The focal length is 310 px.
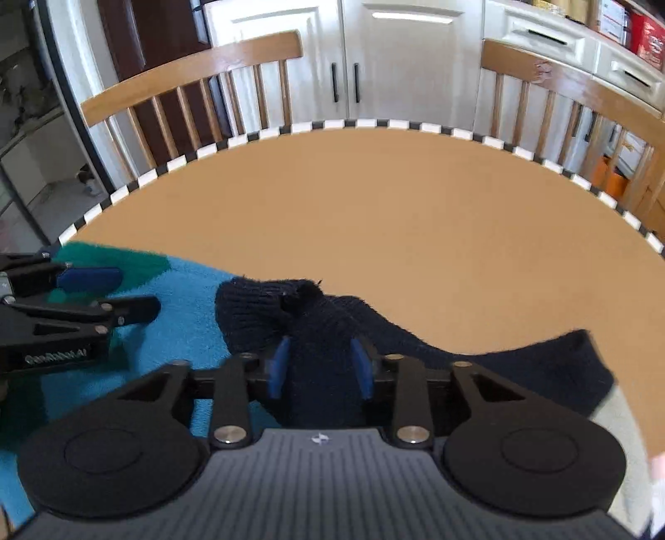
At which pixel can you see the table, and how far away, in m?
(395, 216), 0.231 m

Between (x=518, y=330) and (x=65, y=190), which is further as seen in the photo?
(x=65, y=190)

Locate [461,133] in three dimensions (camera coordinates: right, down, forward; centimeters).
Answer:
(17.5, -17.3, 32.9)

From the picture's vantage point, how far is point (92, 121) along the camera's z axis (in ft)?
1.395

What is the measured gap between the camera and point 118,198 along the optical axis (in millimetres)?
302

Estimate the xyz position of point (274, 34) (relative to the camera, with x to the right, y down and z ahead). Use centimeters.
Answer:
(-8.6, -44.1, 44.2)

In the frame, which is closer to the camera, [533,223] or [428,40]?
[533,223]

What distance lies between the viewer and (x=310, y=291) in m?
0.155

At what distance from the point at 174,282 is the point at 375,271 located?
13.1cm

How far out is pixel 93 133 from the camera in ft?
4.297

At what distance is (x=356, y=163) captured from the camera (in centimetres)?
28.6

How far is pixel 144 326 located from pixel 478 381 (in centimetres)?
18.3

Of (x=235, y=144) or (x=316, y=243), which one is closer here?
(x=316, y=243)

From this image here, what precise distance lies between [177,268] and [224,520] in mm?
183

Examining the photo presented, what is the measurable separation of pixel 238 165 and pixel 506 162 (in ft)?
0.961

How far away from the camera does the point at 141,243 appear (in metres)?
0.235

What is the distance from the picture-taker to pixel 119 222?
0.864 ft

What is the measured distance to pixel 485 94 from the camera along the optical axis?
2.510 feet
